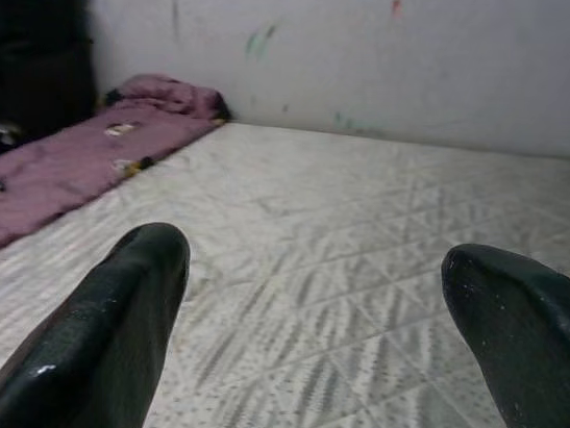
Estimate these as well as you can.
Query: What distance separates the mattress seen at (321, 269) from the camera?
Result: 75.7 cm
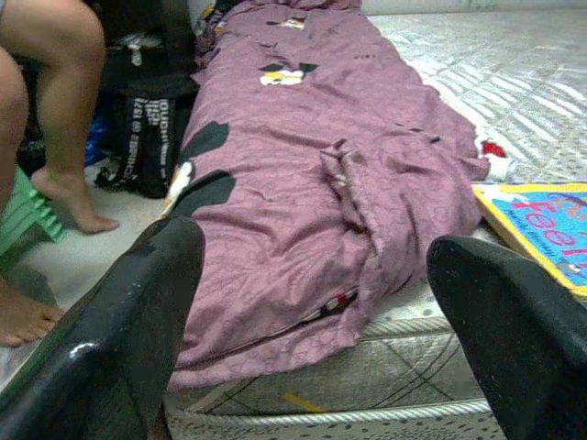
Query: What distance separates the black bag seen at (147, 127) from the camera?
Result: 104.5 cm
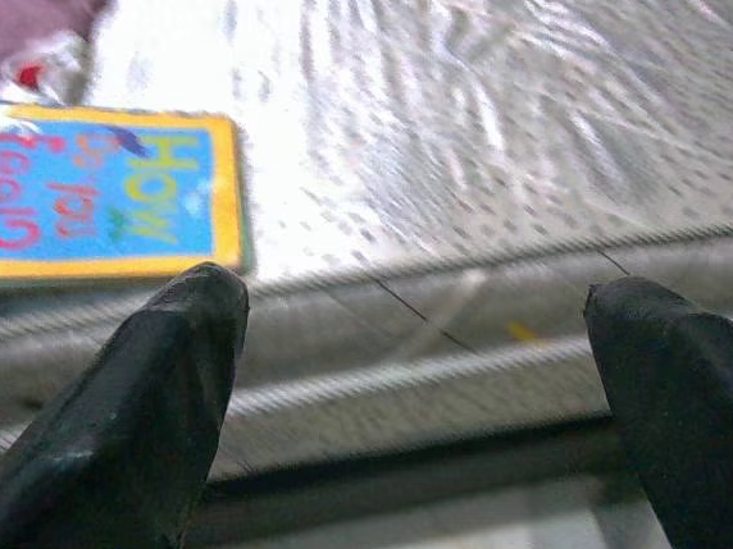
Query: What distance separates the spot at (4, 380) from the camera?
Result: 29.3 cm
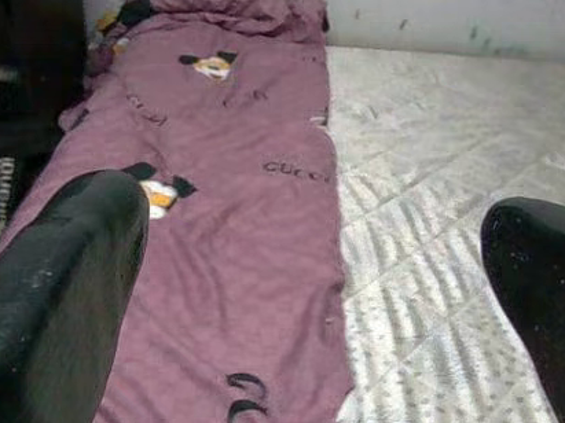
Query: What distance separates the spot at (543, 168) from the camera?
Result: 93.8 cm
